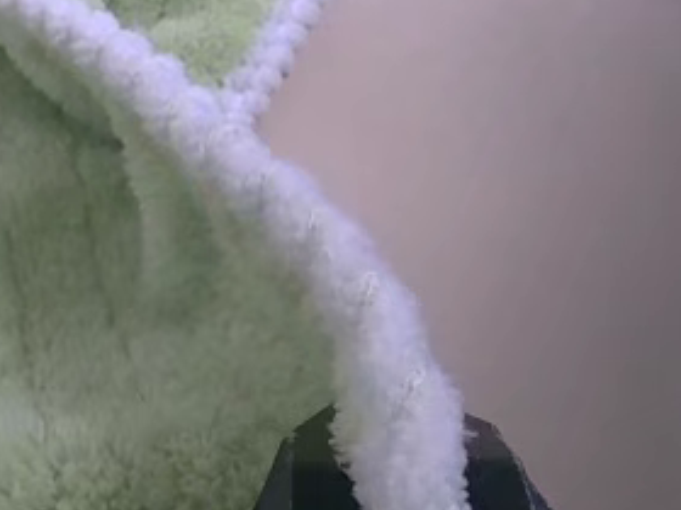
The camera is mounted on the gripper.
Along the camera's viewing axis, pixel [497, 197] is 17.8 cm out.
Measured from the camera, pixel [183, 6] is 18.5 cm away.
Checking pixel [577, 280] against pixel [251, 10], the one with less depth is pixel [577, 280].
From the viewpoint of this photo, pixel [312, 115] is 18.2 cm away.
The 3D distance between pixel [312, 115] and pixel [577, 280] comes to 5.7 cm.
